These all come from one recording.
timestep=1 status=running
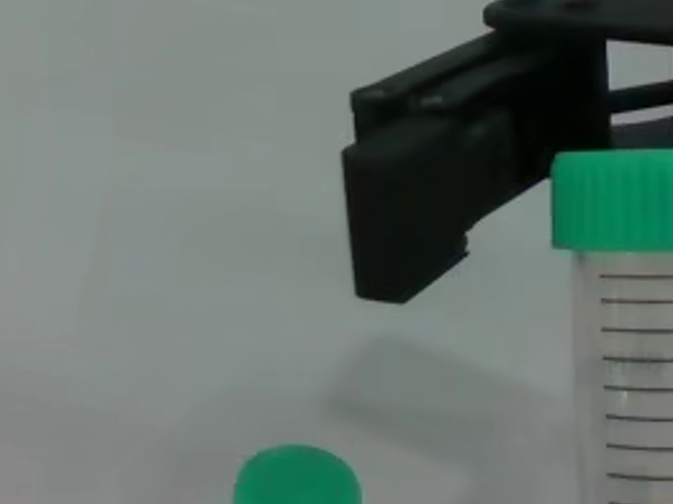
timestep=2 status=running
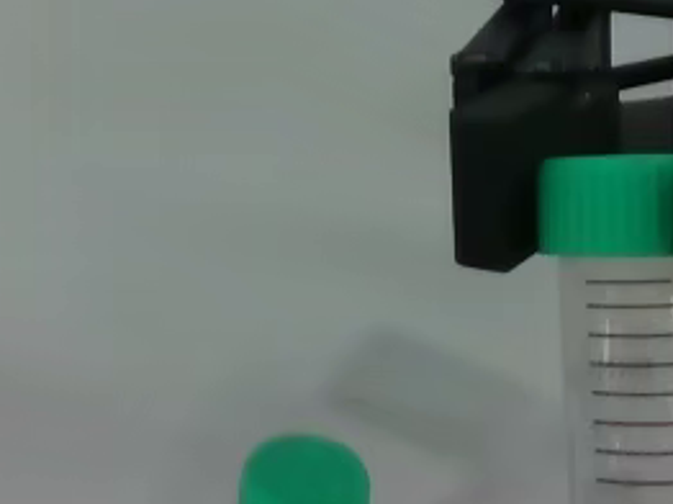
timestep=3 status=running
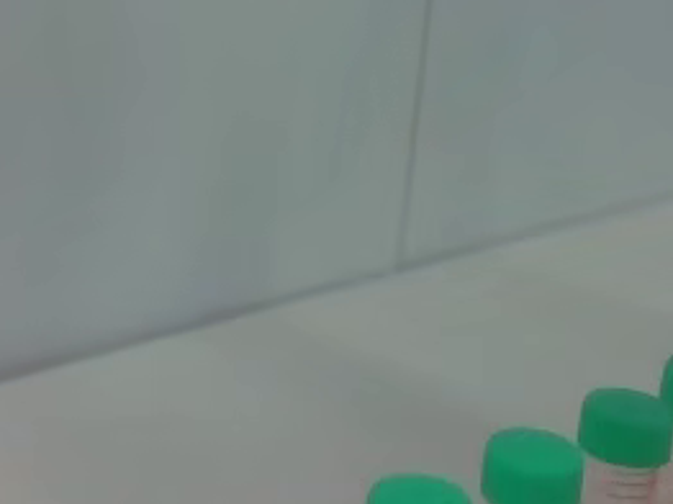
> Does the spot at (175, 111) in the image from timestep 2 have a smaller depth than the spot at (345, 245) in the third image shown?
yes
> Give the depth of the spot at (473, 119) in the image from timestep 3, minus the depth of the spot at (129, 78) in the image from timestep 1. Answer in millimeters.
134 mm
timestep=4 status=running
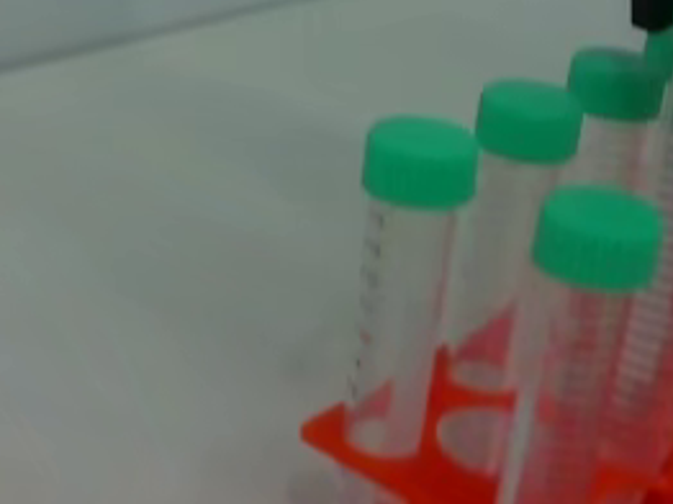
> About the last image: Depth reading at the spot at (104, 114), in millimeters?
about 573 mm
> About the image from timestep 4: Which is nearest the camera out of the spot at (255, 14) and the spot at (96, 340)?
the spot at (96, 340)
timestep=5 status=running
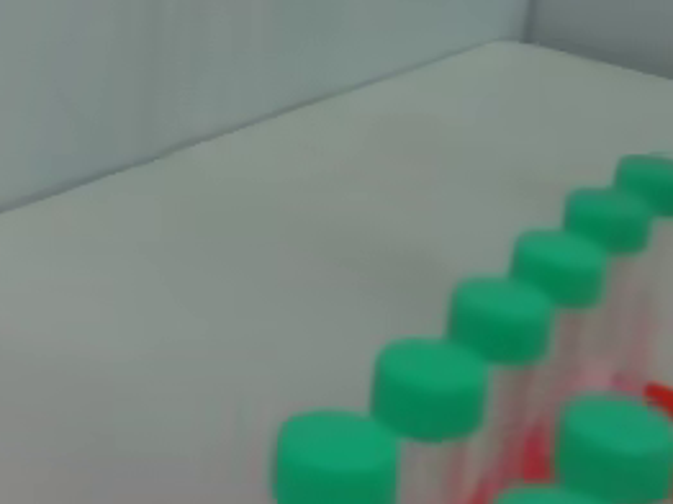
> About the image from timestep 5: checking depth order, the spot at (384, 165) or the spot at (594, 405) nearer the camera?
the spot at (594, 405)
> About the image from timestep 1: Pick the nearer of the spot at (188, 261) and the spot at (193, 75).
the spot at (188, 261)
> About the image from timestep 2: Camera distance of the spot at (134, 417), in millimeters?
about 454 mm
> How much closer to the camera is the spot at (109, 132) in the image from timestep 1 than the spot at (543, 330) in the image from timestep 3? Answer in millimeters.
122 mm
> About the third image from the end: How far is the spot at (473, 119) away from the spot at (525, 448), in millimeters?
about 452 mm
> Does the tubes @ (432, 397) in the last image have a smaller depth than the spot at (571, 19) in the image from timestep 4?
yes
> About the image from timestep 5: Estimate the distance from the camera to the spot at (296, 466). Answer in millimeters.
about 258 mm
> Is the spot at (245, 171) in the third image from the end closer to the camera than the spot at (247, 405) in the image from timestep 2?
no
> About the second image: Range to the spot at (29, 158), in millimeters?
about 574 mm
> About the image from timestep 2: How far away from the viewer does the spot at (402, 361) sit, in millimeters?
about 492 mm
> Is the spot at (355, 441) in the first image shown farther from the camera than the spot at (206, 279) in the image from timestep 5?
no
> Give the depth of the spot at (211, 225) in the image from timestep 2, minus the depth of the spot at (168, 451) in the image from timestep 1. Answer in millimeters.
103 mm
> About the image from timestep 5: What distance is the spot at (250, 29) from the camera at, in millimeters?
about 753 mm
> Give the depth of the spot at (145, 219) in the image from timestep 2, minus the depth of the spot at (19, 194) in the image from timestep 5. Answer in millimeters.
-103 mm
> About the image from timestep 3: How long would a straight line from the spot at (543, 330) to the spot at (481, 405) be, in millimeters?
about 93 mm
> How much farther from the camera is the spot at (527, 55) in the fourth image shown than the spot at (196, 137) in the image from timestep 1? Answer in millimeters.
99 mm
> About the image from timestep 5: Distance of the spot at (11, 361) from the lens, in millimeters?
about 523 mm
